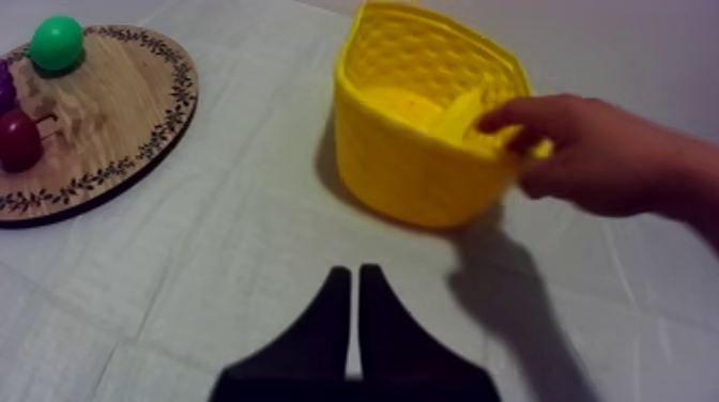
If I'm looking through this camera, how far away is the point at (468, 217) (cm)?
Approx. 34.2 centimetres.

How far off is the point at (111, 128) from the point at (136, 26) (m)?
Approx. 0.219 metres.

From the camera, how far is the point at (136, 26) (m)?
Approx. 0.446 metres.

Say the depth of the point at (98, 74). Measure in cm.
Approx. 36.4 centimetres.

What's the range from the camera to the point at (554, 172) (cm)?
Approx. 21.8 centimetres.

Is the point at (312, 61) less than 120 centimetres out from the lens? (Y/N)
Y.

